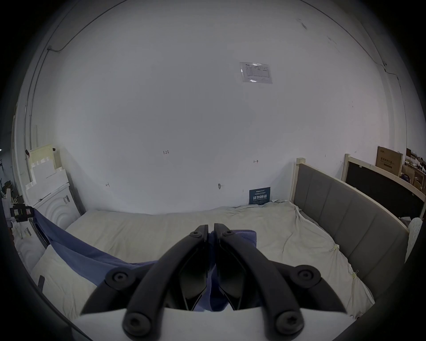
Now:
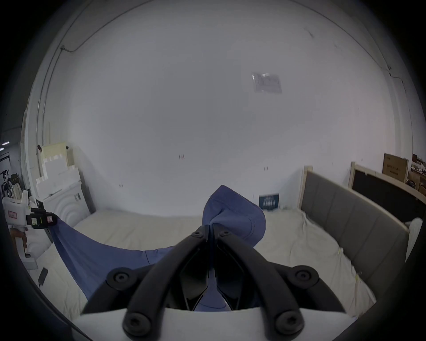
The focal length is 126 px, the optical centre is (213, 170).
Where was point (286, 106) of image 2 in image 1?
[277, 96]
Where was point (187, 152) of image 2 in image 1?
[172, 146]
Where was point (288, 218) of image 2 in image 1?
[280, 212]
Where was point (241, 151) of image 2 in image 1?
[229, 144]
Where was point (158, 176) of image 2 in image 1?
[143, 173]
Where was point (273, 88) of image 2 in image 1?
[263, 77]
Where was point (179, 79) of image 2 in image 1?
[163, 71]
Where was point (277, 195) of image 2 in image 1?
[268, 188]
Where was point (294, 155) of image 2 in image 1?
[285, 147]
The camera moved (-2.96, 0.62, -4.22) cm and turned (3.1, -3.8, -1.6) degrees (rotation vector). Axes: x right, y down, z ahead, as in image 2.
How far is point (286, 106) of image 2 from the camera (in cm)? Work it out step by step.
Same point in image 1: (277, 96)
Lens distortion: too large to triangulate
Estimated depth ~ 76.3 cm
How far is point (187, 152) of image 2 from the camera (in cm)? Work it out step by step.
Same point in image 1: (172, 146)
Lens distortion: small
Corrected for the turn = (172, 146) rotated by (-3.1, 3.8, 1.6) degrees = (182, 152)
Parallax in x = 182 - 187 = -5 px, too small to triangulate
Estimated depth ~ 87.6 cm
